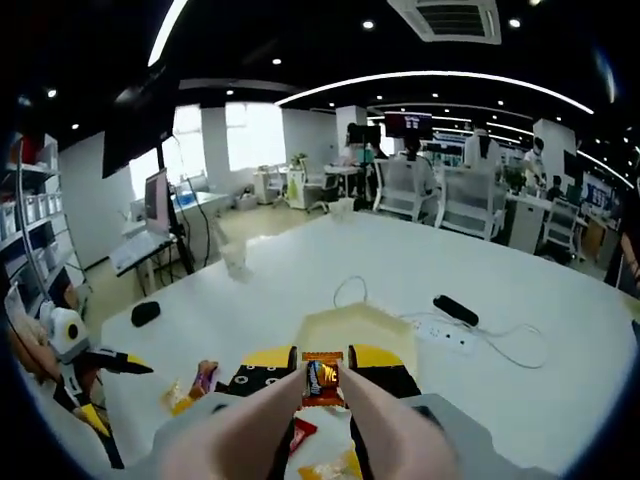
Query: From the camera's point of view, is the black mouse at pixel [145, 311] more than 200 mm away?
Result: yes
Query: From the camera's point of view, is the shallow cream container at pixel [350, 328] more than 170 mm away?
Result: yes
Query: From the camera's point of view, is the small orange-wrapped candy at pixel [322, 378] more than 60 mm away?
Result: yes
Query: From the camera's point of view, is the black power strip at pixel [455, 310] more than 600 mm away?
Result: no
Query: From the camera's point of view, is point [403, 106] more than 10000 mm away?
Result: no
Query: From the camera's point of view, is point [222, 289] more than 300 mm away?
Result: yes
